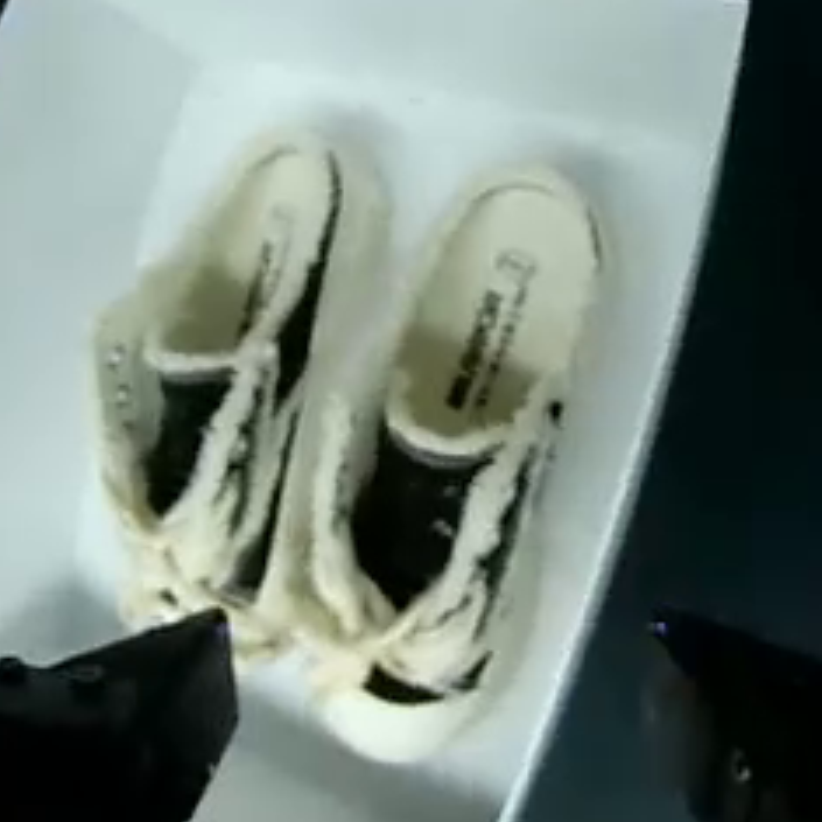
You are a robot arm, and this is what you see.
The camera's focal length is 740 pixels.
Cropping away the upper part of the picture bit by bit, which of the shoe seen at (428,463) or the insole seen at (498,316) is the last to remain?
the shoe
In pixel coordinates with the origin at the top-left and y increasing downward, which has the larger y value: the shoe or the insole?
the shoe
